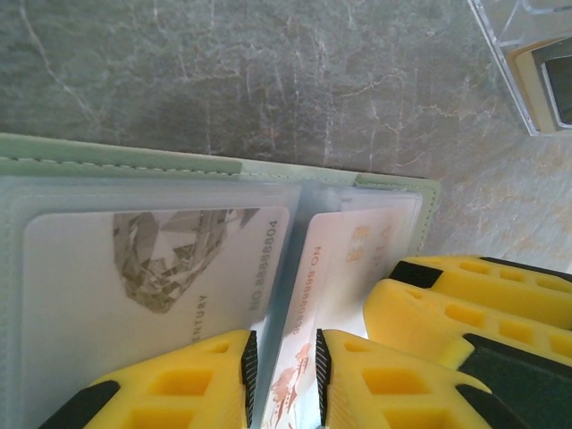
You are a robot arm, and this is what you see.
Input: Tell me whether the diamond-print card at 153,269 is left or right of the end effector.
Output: left
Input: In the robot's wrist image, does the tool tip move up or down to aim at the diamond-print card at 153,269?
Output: up
